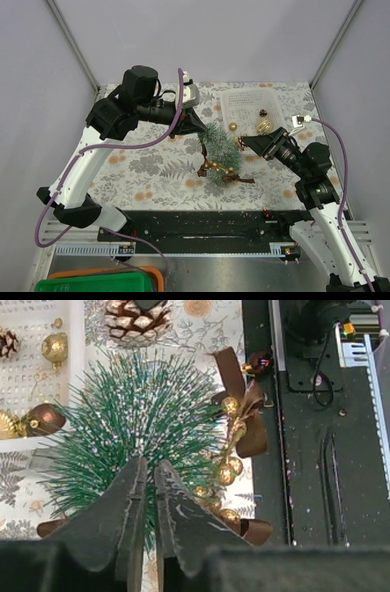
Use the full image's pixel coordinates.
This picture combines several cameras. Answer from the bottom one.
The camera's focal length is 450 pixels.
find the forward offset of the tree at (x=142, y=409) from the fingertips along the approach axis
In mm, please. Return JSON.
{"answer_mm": 30}
